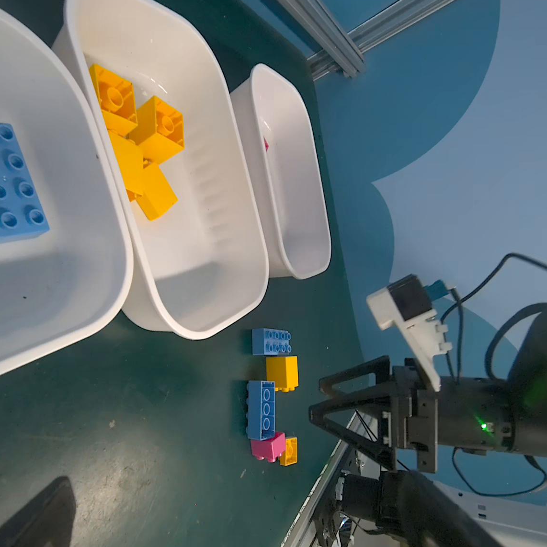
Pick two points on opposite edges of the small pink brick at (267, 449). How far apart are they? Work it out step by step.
Physical size ≈ 4.1 cm
Edge pixels: (252, 453), (285, 445)
Apparent size = √((285 - 252)² + (453 - 445)²) = 34 px
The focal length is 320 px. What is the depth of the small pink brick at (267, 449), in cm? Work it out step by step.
Depth = focal length × physical size / apparent size = 320 × 4.1 / 34 = 38.6 cm
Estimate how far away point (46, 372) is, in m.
0.222
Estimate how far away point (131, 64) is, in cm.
28.2
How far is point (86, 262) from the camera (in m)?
0.221
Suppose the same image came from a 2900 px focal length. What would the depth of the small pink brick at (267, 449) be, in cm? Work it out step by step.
Depth = focal length × physical size / apparent size = 2900 × 4.1 / 34 = 349.7 cm
